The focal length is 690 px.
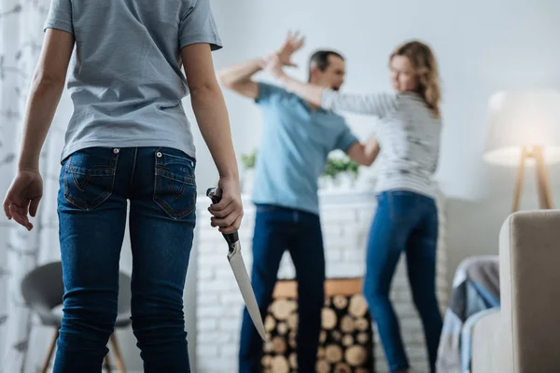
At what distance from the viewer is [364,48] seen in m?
4.18

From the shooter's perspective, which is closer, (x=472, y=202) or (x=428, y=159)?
(x=428, y=159)

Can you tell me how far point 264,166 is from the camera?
2609 millimetres

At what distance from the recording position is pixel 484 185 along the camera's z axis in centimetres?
388

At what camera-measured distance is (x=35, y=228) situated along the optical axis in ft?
9.69

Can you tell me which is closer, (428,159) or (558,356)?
(558,356)

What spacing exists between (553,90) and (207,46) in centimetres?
282

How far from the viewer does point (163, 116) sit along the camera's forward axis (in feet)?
3.45

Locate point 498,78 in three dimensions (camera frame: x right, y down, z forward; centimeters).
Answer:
(126, -62, 395)

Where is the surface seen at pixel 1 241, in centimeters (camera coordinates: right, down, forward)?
(-112, 22, 275)

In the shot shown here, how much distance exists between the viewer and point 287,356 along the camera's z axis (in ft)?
11.7

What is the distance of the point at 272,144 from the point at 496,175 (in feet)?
5.78

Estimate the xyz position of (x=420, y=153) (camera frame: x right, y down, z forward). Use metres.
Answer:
(0.53, -0.12, 2.58)

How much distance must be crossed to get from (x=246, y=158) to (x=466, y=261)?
1.83 metres

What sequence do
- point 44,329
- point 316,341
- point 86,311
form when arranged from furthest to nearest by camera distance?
point 44,329, point 316,341, point 86,311

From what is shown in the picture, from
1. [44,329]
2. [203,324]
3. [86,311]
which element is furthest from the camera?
[203,324]

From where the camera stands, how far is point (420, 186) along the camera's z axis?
2.54 m

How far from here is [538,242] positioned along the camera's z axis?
132 centimetres

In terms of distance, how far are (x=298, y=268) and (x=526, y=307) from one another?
1.26 meters

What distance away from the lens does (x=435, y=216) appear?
2.59 m

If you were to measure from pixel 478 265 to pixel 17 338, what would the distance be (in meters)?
1.84

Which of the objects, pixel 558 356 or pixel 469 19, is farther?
pixel 469 19

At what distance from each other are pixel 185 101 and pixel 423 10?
157 cm
